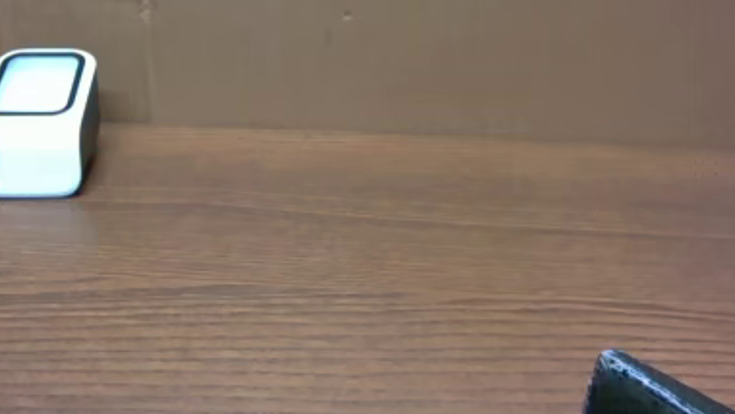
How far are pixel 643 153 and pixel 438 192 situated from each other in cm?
23.7

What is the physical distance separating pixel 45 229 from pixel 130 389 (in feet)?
0.594

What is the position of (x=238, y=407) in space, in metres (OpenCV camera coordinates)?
(-0.066, 0.101, 0.321)

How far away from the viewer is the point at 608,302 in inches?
16.90

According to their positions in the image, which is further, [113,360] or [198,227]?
[198,227]

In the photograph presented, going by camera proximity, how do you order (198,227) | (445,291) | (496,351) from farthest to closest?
(198,227), (445,291), (496,351)

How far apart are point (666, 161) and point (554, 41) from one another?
15.6 cm

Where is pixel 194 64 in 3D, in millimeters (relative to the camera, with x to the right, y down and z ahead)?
(-169, -139, 591)

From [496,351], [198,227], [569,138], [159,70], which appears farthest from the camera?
[569,138]

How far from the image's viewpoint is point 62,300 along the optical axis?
1.224ft

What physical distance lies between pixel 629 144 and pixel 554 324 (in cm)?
32.5

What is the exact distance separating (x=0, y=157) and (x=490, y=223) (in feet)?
1.250

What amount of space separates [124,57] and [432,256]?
357mm

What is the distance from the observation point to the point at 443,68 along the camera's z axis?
0.610 metres

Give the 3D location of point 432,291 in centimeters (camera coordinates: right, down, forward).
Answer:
(4.0, 5.4, 42.2)

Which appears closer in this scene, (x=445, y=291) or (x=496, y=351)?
(x=496, y=351)

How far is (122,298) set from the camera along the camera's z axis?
0.381 m

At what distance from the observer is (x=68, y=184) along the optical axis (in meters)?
0.470

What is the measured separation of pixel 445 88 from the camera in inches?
24.43

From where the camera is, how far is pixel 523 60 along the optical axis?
612 mm

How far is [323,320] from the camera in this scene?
38.6 cm

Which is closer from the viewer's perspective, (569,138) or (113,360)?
(113,360)

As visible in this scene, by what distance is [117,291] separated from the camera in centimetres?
38.8
